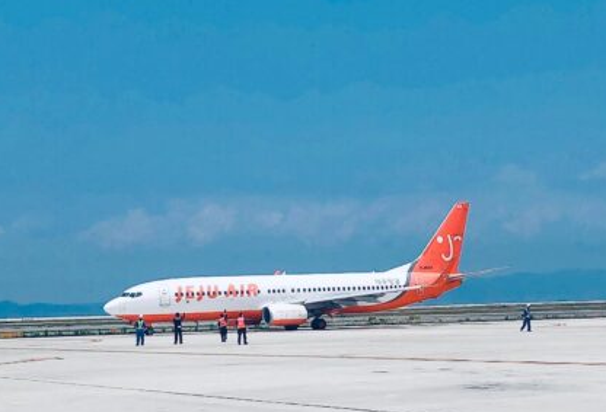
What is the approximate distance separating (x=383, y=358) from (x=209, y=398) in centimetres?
1658

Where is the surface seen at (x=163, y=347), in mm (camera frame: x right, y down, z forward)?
(-7187, 7307, 67450)

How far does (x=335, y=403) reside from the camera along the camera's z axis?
100ft

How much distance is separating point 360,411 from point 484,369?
549 inches

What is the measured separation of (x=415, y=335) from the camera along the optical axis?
72558mm

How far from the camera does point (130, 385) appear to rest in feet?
129

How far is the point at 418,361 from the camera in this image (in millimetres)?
46402

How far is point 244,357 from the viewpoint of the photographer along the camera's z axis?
5412 cm

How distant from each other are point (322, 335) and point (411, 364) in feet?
113

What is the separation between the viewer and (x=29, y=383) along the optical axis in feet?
135

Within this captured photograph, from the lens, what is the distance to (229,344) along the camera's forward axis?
225 feet

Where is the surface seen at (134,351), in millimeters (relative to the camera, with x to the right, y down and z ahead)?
(-8093, 7012, 62841)

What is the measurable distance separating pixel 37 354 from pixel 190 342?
41.3 ft

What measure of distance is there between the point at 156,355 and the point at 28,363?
6.25m

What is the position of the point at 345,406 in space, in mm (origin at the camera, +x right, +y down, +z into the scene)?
(983, 4588, 29675)

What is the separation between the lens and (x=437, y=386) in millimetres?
34952

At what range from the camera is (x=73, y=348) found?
6790cm
